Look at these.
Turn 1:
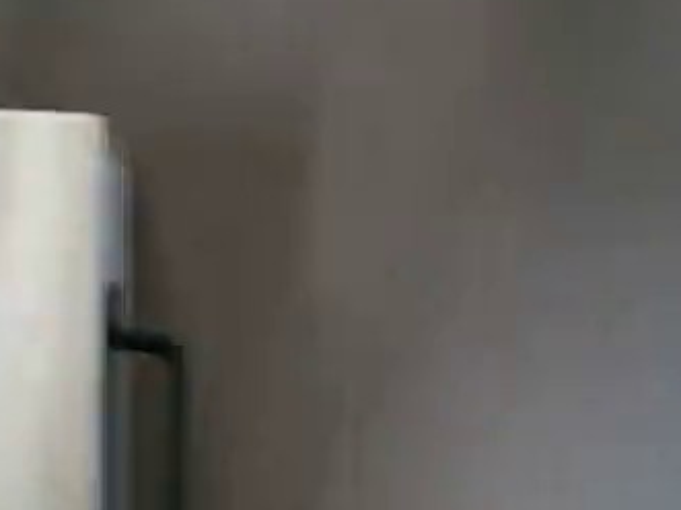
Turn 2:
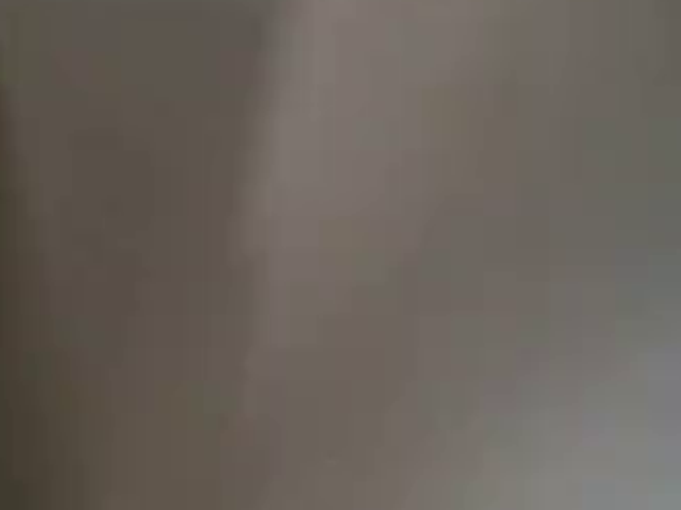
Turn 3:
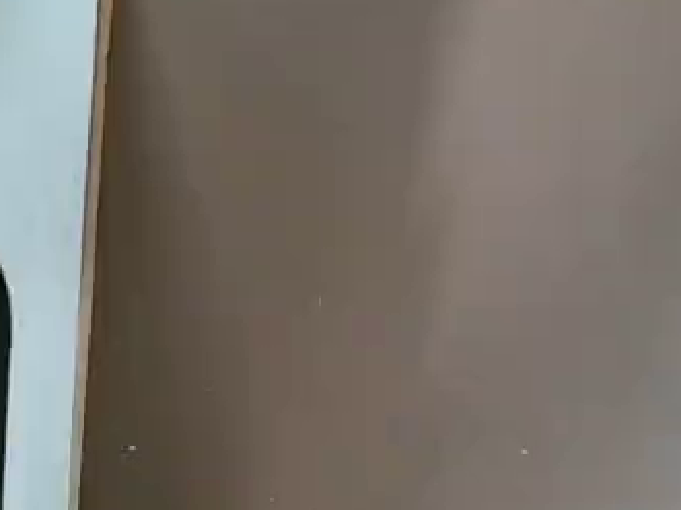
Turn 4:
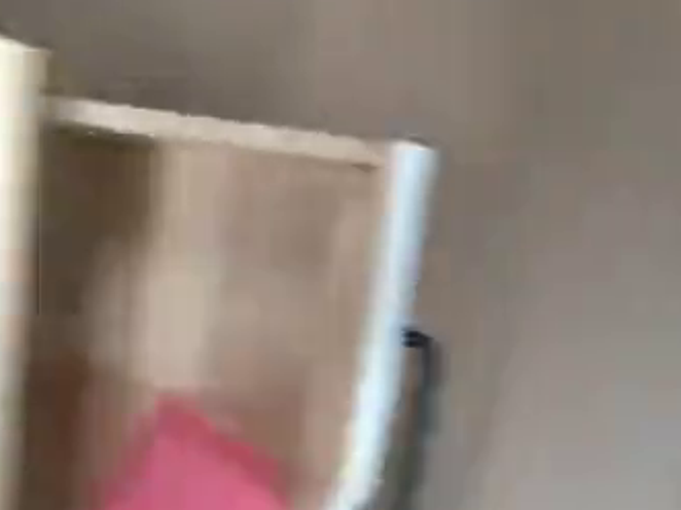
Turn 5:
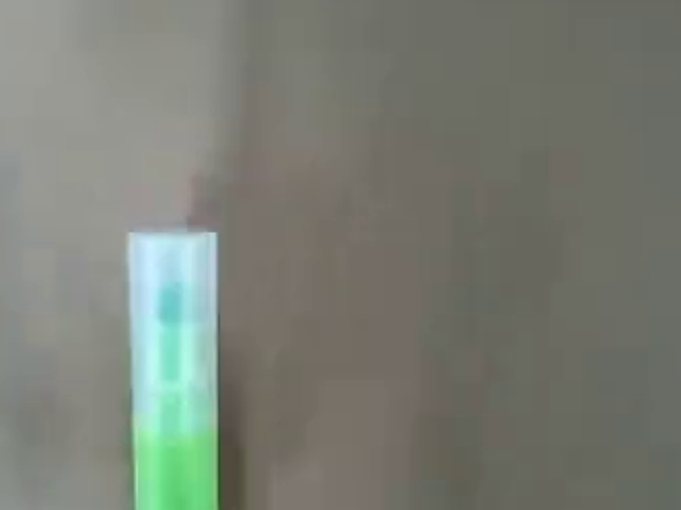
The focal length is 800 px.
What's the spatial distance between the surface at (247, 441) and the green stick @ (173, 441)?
5.1 cm.

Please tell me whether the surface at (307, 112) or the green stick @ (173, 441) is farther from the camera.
The surface at (307, 112).

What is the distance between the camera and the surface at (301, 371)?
19.2 cm.

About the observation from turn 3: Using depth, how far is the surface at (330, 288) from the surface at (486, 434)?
7.2 cm.

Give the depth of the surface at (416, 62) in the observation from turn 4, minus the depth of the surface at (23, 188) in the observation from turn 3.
28.0 cm.

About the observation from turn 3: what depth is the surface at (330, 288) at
27.0 cm.

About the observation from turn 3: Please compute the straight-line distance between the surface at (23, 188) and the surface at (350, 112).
10.7 cm.

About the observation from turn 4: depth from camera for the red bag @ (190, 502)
31.6 cm.

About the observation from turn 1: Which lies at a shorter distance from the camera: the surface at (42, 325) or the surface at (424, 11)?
The surface at (42, 325).

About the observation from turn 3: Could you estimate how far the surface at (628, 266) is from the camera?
26.5 cm.

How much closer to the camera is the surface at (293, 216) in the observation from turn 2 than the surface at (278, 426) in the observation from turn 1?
19.7 cm.

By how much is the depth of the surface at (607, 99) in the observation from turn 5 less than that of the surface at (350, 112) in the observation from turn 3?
6.6 cm.

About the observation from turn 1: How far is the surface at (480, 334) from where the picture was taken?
51.9 cm.

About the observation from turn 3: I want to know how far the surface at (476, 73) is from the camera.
26.1 cm.

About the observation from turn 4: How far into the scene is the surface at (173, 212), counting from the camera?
42.1 cm.

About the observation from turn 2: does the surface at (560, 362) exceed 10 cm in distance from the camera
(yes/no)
Yes.

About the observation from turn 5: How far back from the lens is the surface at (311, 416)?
19.3 cm.

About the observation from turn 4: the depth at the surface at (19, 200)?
26.4 cm.

